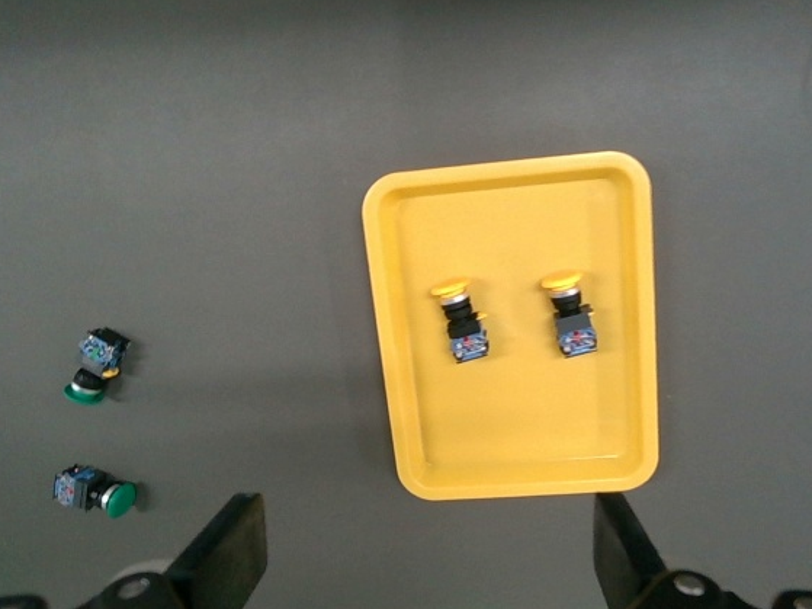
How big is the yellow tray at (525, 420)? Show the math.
Actual size: about 33.3 cm
Edge pixels: (504, 163), (522, 494)
Size in pixels = sqrt((522 - 504)^2 + (494 - 163)^2) = 331 px
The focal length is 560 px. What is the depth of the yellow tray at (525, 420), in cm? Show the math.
Depth = focal length * actual size / size in pixels = 560 * 33.3 / 331 = 56.3 cm
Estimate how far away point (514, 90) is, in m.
0.52
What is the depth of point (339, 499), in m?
0.63
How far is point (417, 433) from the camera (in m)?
0.59
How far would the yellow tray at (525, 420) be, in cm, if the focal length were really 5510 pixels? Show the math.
Depth = focal length * actual size / size in pixels = 5510 * 33.3 / 331 = 554.3 cm
